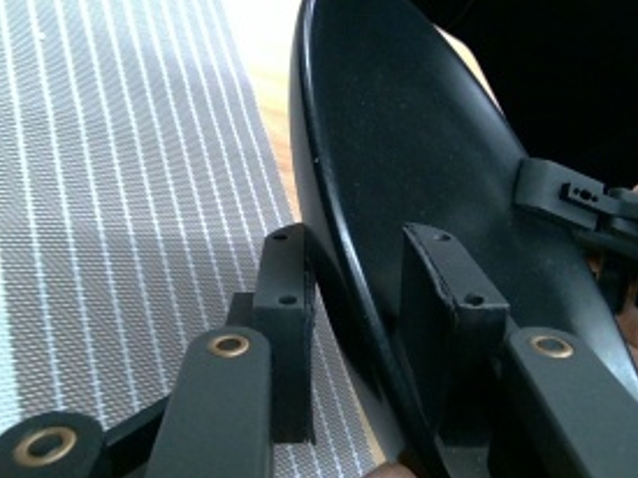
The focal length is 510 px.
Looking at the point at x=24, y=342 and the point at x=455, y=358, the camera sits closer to the point at x=455, y=358.
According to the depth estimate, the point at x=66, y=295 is 7 in from the camera.
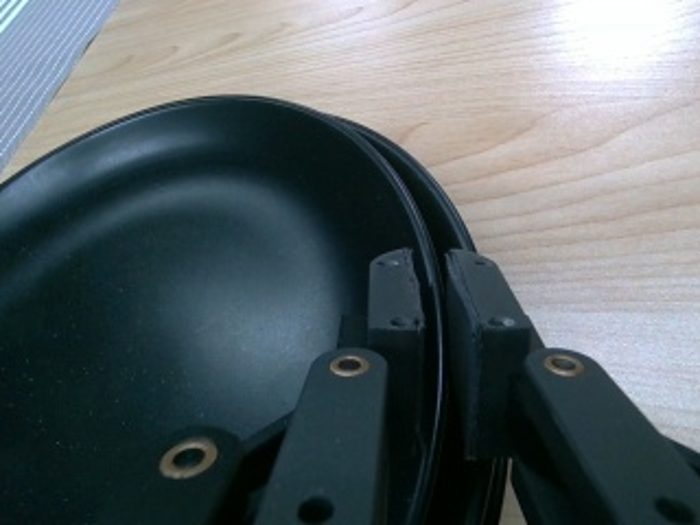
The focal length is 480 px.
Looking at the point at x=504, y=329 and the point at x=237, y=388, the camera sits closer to the point at x=504, y=329.
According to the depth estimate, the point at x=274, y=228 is 7 in from the camera.
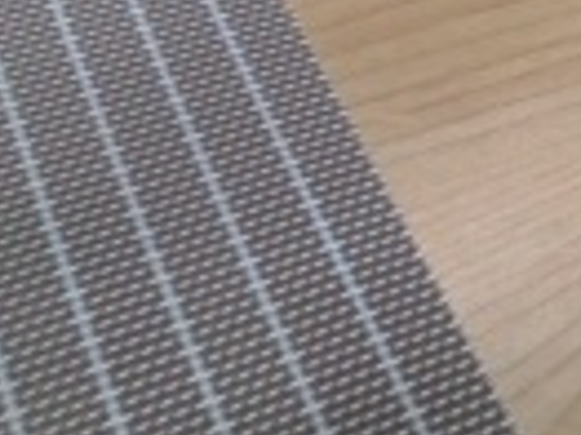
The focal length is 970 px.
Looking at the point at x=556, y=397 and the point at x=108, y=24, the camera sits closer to the point at x=556, y=397.
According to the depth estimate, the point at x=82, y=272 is 6 in from the camera.
